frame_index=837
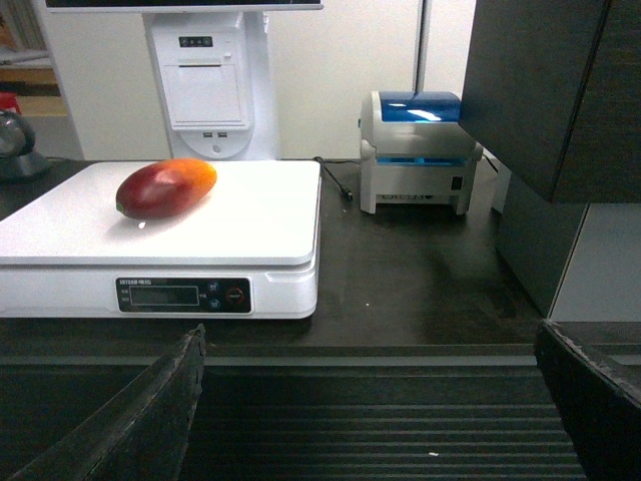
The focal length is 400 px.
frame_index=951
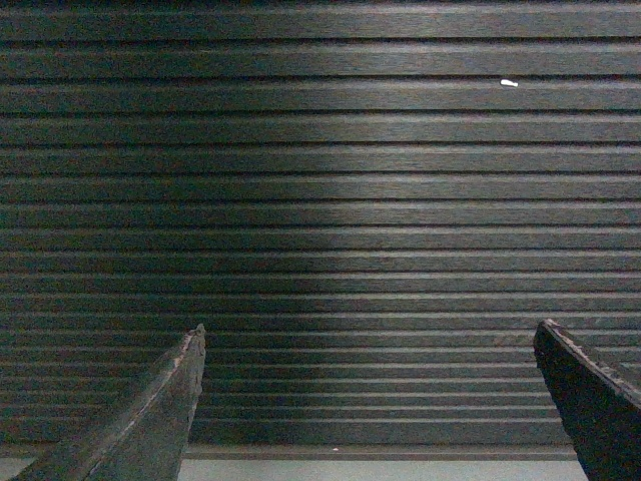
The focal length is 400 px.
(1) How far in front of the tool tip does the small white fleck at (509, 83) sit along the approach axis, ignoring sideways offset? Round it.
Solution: 22 cm
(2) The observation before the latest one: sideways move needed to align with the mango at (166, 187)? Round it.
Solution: left by 18 cm
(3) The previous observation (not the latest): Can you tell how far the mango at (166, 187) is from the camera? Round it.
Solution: 42 cm
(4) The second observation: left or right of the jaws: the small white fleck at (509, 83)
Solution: right
